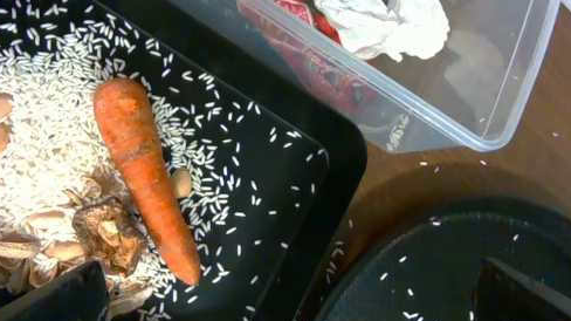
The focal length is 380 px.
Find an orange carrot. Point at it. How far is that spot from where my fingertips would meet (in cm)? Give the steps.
Where the fingertips would meet: at (289, 280), depth ≈ 9.5 cm
Orange carrot: at (124, 117), depth ≈ 21.2 cm
Forward = object depth - fingertip depth = 21.2 - 9.5 = 11.7 cm
Right of the fingertips ≈ -9.3 cm
Down from the fingertips ≈ -5.0 cm
Distance = √(forward² + right² + down²) = √(11.7² + (-9.3)² + (-5.0)²) = 15.8 cm
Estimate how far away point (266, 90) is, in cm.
25.5
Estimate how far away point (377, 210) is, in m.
0.288
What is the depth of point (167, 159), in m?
0.244
